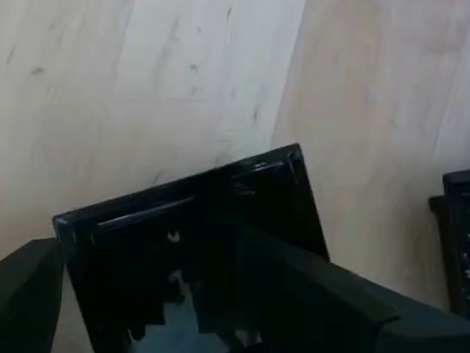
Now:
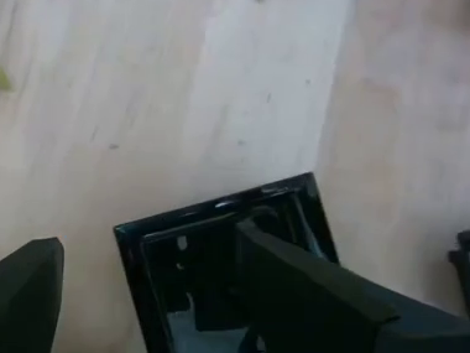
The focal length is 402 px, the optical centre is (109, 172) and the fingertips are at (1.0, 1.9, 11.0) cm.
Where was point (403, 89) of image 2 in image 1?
[391, 0]
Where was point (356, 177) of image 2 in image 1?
[331, 110]
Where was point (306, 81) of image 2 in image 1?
out of view
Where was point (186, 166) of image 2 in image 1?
[126, 96]
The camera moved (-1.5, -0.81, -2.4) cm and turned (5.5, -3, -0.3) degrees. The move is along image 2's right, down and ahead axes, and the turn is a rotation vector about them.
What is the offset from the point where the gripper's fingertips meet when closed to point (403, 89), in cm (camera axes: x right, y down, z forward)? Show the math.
Same point in image 1: (391, 0)
Lens distortion: small
Without the rotation = (391, 0) rotated by (-5.5, 3, 0.3) degrees = (413, 40)
Disparity in y = 40 - 89 = -49 px
Pixels from centre = 40 - 172 = -132 px
Depth = (focal length * move down - pixels from centre * move ahead) / disparity = (402 * (-0.81) - (-132) * (-2.4)) / (-49) = (-325.62 - 316.8) / (-49) = -642.42 / (-49) = 13.1 cm
Right of the camera = (x - centre x) * depth / focal length = (403 - 109) * 13.1 / 402 = 9.6 cm
Down from the camera = (y - centre y) * depth / focal length = (89 - 172) * 13.1 / 402 = -2.7 cm
Offset = (right, down, depth) - fingertips = (9.6, -2.7, 13.1) - (1.0, 1.9, 11.0) = (8.6, -4.6, 2.1) cm
If I closed now, would that point be between the fingertips? no
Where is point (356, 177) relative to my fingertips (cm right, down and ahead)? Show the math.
Same point in image 1: (331, 110)
Lens distortion: small
Without the rotation = (331, 110) rotated by (-5.5, 3, 0.3) degrees = (357, 149)
Disparity in y = 149 - 177 = -28 px
Pixels from centre = 149 - 172 = -23 px
Depth = (focal length * move down - pixels from centre * move ahead) / disparity = (402 * (-0.81) - (-23) * (-2.4)) / (-28) = (-325.62 - 55.2) / (-28) = -380.82 / (-28) = 13.6 cm
Right of the camera = (x - centre x) * depth / focal length = (356 - 109) * 13.6 / 402 = 8.4 cm
Down from the camera = (y - centre y) * depth / focal length = (177 - 172) * 13.6 / 402 = 0.2 cm
Offset = (right, down, depth) - fingertips = (8.4, 0.2, 13.6) - (1.0, 1.9, 11.0) = (7.4, -1.7, 2.6) cm
If I closed now, would that point be between the fingertips? no
